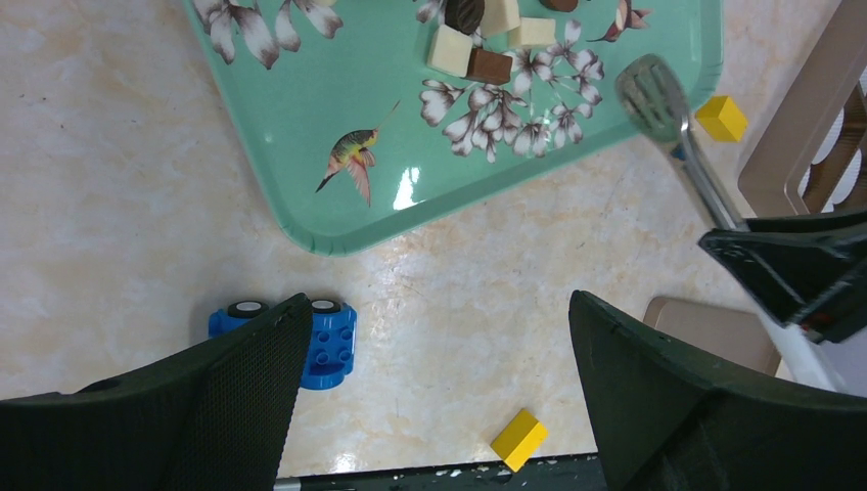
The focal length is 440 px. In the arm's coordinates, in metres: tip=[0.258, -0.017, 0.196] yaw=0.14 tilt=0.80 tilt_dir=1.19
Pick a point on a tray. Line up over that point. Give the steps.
Tray: pixel (338, 123)
Where the gripper would land: (322, 229)
Error right in the image ≈ 0.012 m
Error up in the image ≈ 0.071 m
Image right, in the arm's axes = (cos(yaw), sin(yaw)) = (cos(0.14), sin(0.14)) = (0.990, 0.140)
Image up, in the arm's axes = (-sin(yaw), cos(yaw)) = (-0.140, 0.990)
Move = error right × image right + error up × image up = 0.012 × (0.990, 0.140) + 0.071 × (-0.140, 0.990) = (0.002, 0.072) m
New position = tip + move = (0.258, -0.017) + (0.002, 0.072) = (0.260, 0.055) m
Distance to move = √(0.002² + 0.072²) = 0.072 m
Already lined up (within 0.02 m)? 0.072 ≥ 0.02, so no
